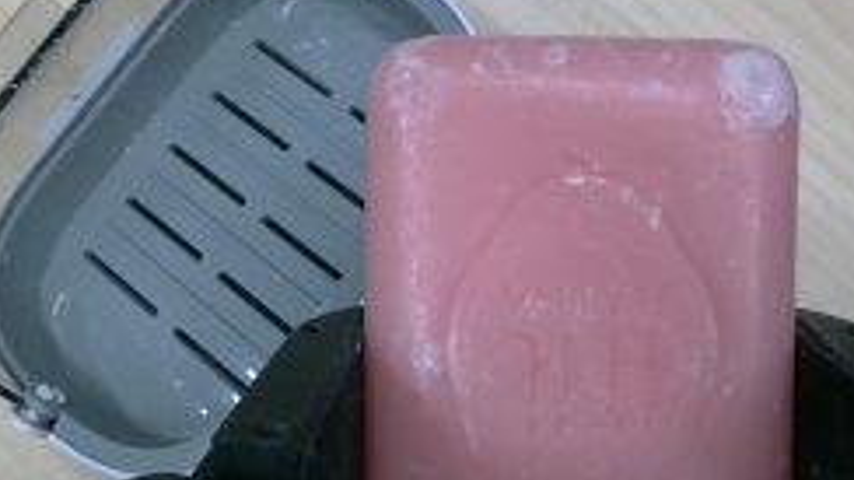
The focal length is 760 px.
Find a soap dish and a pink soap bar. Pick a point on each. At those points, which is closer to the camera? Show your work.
Soap dish: at (138, 232), depth: about 18.2 cm
Pink soap bar: at (582, 299), depth: about 8.7 cm
Depths: 8.7 < 18.2
Closer to the camera: pink soap bar
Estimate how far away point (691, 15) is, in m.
0.223
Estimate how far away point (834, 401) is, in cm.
8.4
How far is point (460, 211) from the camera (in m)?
0.087
